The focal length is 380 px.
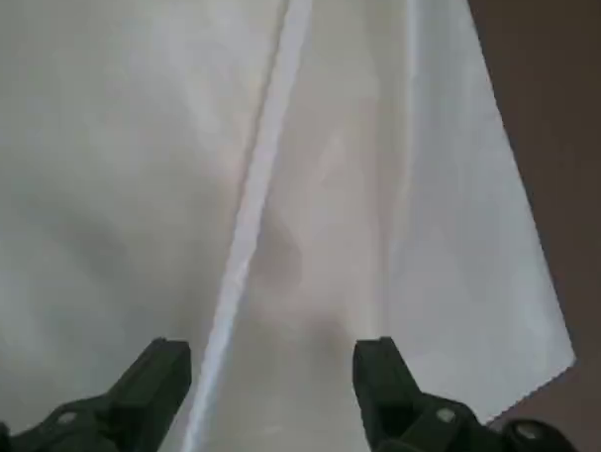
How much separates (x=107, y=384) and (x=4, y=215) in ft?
0.317

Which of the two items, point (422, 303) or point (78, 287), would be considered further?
point (422, 303)

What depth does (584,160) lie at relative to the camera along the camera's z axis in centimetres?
25.5

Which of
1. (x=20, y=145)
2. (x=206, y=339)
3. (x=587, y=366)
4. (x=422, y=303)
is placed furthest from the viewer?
(x=587, y=366)

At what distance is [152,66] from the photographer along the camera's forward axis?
18.1cm

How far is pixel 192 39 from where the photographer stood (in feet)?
0.603

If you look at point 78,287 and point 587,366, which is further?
point 587,366

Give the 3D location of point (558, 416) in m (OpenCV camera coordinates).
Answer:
(0.193, 0.142, 0.283)

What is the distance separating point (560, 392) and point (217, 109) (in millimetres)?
308

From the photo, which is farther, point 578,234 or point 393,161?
point 578,234

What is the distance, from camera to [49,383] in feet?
0.620

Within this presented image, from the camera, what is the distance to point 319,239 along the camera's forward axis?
0.701 feet

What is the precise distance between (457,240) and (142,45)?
20.5cm

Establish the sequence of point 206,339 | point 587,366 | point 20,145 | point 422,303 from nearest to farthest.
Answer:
point 20,145, point 206,339, point 422,303, point 587,366

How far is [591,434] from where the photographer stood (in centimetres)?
29.6

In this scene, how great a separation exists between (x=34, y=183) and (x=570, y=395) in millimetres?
372

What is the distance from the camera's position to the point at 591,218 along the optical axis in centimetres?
26.4

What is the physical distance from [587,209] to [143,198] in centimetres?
28.5

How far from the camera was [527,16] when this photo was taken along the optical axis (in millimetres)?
229

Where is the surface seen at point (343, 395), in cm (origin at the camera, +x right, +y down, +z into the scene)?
(2.6, 10.3, 23.1)

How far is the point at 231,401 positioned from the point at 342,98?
0.585 ft

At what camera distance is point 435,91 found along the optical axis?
22.0 cm

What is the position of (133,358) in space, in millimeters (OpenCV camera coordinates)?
(-87, 69, 198)
